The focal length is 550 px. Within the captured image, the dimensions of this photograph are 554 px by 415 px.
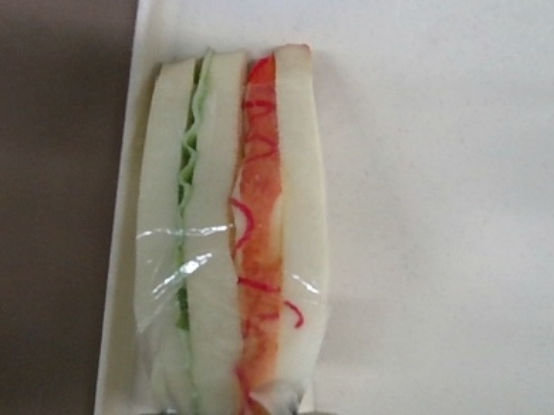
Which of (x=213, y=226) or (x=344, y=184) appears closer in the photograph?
(x=213, y=226)

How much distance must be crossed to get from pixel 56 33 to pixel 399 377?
180 mm

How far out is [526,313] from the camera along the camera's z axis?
0.212 m

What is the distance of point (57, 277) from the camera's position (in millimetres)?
212

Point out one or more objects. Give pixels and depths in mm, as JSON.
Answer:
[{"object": "sandwich", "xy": [229, 260], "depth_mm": 138}]

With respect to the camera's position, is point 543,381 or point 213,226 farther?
point 543,381

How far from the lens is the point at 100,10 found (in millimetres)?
182

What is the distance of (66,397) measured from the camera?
0.228 m

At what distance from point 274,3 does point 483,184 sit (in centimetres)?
9.7

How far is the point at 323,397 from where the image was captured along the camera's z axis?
0.734 feet

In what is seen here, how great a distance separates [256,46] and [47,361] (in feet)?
0.481

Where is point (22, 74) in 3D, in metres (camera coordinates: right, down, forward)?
(-0.085, -0.045, 0.189)

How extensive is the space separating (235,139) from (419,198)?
0.079m

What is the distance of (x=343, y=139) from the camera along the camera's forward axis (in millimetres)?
191

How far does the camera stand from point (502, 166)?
7.65 inches

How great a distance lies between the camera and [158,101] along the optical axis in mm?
167

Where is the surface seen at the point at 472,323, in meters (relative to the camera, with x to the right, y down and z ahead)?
(0.077, 0.046, 0.214)

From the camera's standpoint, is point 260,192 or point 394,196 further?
point 394,196
